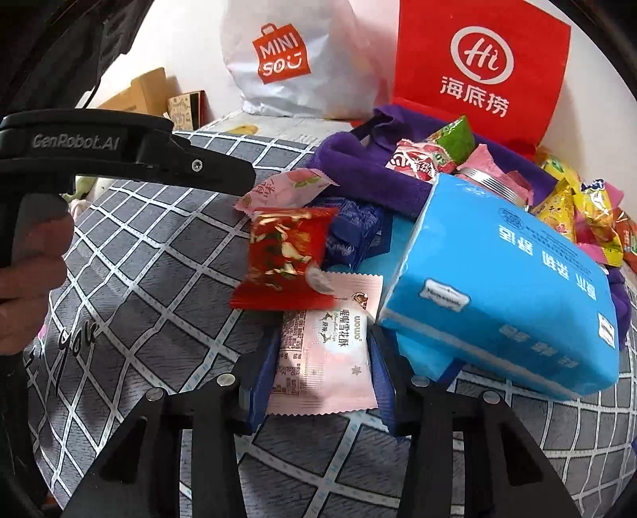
Estimate depth: the bright blue tissue pack at (514, 287). Measure in millimetres.
Answer: Around 76 mm
how about point (504, 223), is it farther than 50 mm from the camera
Write 1 for yes and 0 for no.
Answer: 1
How far does the camera sit from point (528, 257)? Measure in millimetres.
Answer: Around 83 mm
Could you estimate how far point (398, 392) is from the camera? Measure in millimetres.
Answer: Around 72 mm
i need the depth for point (297, 179)
Measure in millimetres.
Answer: Around 163 mm
Is point (231, 149) farther from the camera than point (161, 242), or is it the other way around?
Answer: Point (231, 149)
What's the distance to point (249, 230) from the camera position? Measure in millimetres.
Answer: Around 173 mm
